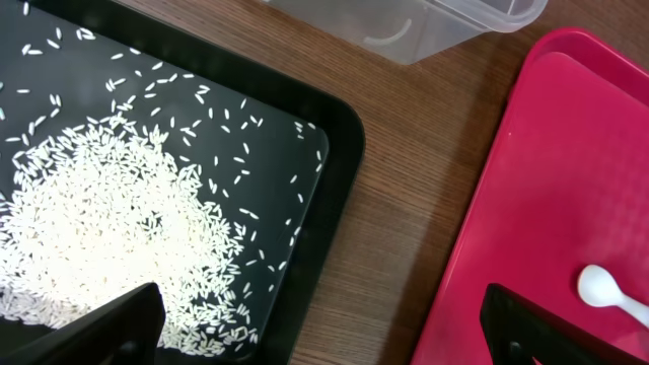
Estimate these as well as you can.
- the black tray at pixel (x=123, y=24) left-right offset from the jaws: 4 inches left.
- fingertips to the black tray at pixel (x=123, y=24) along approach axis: 5 inches.
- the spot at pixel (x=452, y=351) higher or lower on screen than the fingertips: Lower.
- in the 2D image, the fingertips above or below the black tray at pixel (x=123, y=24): Below.
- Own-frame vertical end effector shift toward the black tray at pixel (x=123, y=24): Up.
